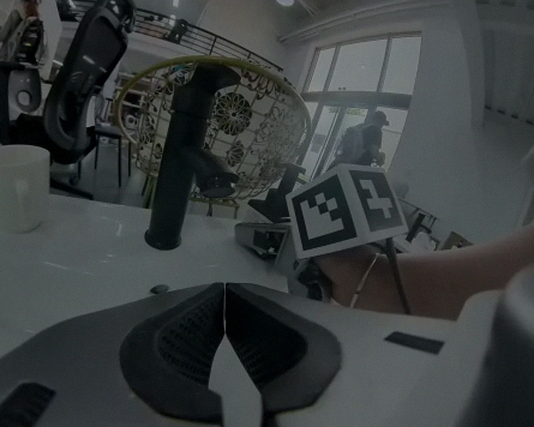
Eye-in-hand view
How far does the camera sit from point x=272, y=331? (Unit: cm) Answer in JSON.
{"estimate_cm": 7.4}
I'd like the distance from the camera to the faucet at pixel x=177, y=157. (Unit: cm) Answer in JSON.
{"estimate_cm": 15.1}
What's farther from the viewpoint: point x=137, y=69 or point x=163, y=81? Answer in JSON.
{"estimate": "point x=137, y=69"}
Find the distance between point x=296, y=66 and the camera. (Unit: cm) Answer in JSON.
{"estimate_cm": 446.7}
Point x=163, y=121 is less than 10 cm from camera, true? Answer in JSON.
{"estimate": false}
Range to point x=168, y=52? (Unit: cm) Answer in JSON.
{"estimate_cm": 315.0}
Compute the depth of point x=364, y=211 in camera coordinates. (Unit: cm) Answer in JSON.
{"estimate_cm": 13.4}
